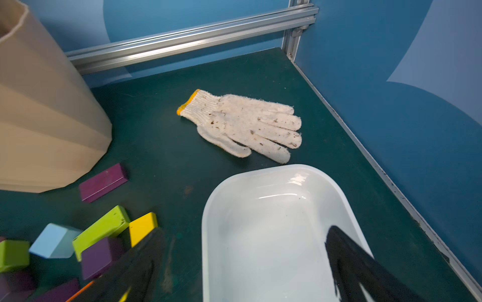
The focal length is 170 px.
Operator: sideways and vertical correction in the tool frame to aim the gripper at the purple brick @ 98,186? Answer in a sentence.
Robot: Shift 8.7 in left and 3.2 in down.
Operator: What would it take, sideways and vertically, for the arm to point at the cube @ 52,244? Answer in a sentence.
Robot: Slide 9.1 in left and 4.2 in down.
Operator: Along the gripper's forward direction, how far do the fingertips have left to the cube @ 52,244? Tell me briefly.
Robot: About 2.7 in, forward only.
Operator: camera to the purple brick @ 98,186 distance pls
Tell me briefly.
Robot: Close to 10.1 in.
